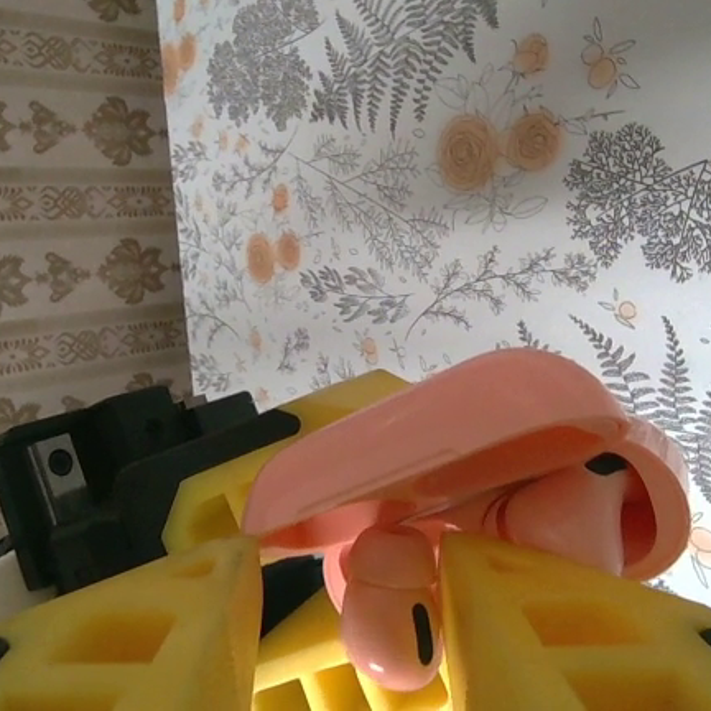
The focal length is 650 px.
* **the bud seen at x=389, y=614 vertical misalignment, end effector frame (millimetres; count up as positive):** -4
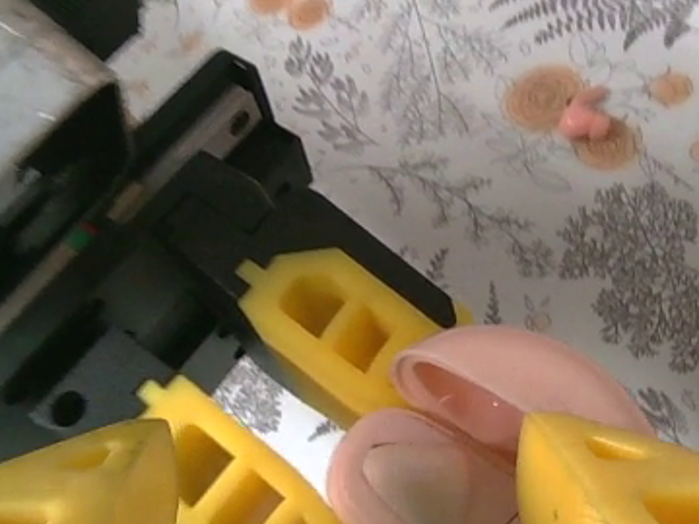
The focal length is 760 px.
* **the case seen at x=369, y=468 vertical misalignment, end effector frame (millimetres; count up as positive):** -20
